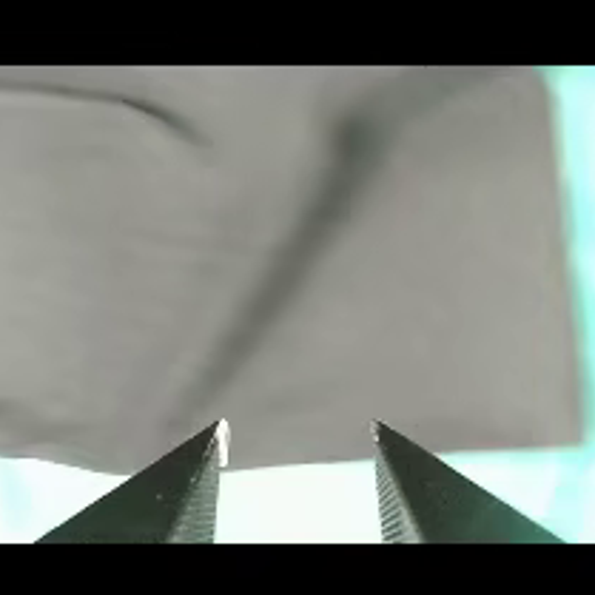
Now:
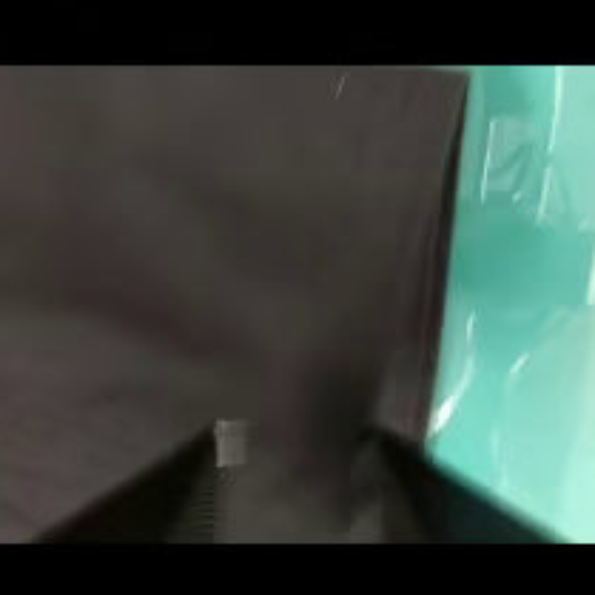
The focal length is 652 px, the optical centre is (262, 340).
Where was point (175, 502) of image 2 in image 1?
on the gripper
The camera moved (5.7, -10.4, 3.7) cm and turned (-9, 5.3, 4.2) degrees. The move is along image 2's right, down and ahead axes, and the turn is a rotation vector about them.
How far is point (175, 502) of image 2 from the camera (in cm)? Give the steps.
Match in image 1: it moves with the camera, so can't triangulate
Depth by eye: about 11.8 cm
